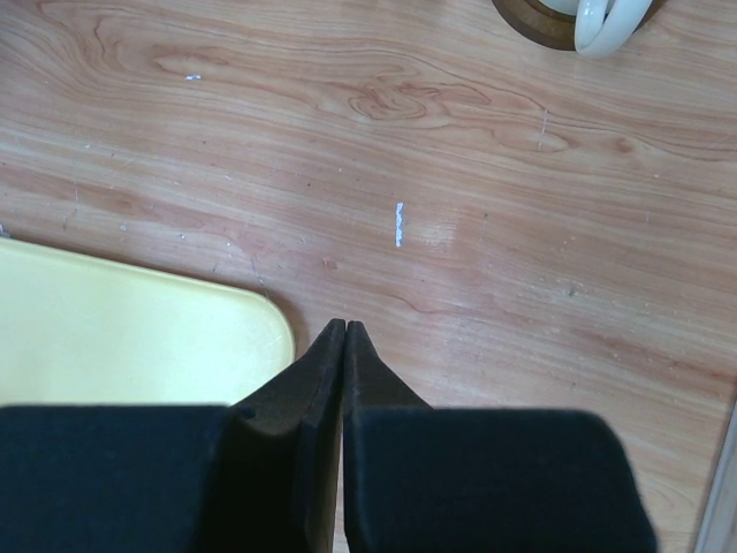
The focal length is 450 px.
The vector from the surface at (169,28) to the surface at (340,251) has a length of 6.9 in.
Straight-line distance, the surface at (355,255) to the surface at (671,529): 9.5 in.
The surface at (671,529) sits 10.1 in from the camera.
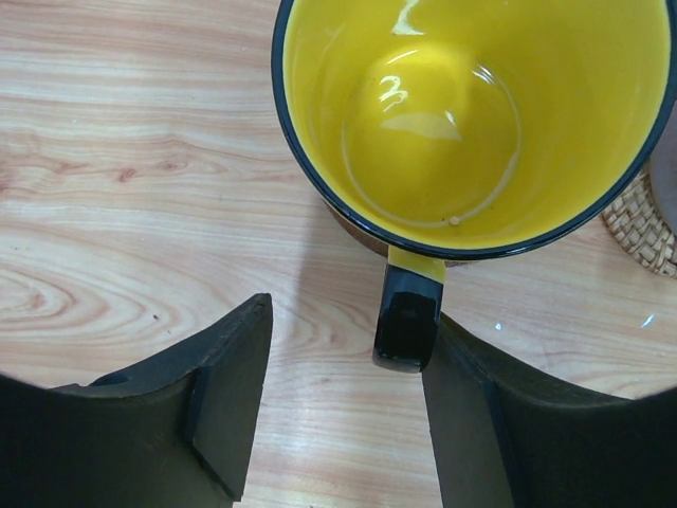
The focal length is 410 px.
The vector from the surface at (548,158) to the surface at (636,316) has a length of 3.6 in.
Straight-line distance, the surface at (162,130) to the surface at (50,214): 2.8 in.
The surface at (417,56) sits 6.7 in from the camera.
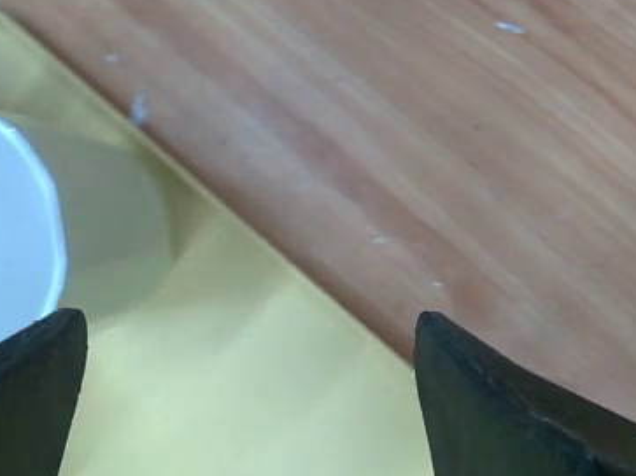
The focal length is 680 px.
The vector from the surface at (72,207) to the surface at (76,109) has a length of 5.0 in.
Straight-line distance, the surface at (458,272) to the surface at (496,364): 6.7 in.
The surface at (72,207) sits 7.4 in from the camera.
